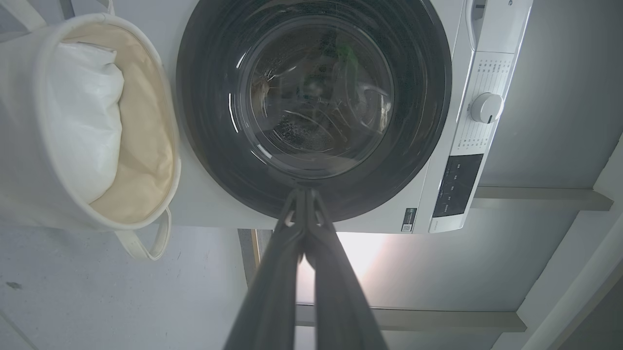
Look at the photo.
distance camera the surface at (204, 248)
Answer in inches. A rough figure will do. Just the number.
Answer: 41
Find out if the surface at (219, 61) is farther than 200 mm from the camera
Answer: yes
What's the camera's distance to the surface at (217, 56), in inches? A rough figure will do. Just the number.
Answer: 16
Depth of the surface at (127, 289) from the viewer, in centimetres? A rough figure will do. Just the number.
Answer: 62
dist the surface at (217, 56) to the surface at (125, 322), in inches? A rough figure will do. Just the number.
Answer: 28
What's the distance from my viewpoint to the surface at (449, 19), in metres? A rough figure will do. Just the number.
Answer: 0.36
